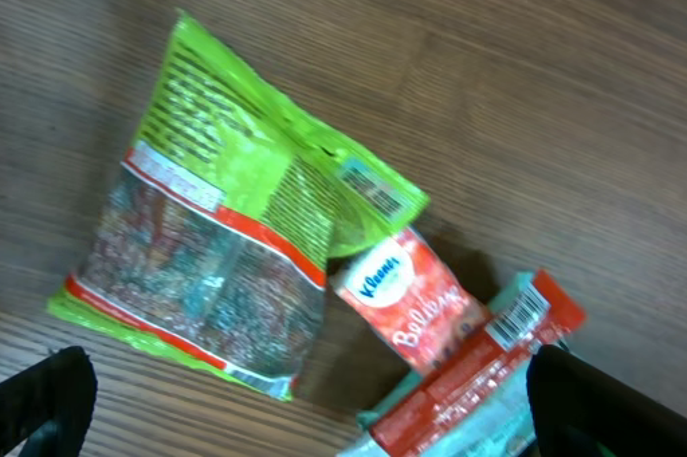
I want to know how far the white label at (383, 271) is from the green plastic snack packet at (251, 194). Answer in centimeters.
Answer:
7.8 centimeters
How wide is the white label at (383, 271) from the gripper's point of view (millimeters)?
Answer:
34 millimeters
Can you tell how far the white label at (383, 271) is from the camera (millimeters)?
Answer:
222 millimeters
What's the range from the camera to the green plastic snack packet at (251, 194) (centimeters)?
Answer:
19.8 centimeters
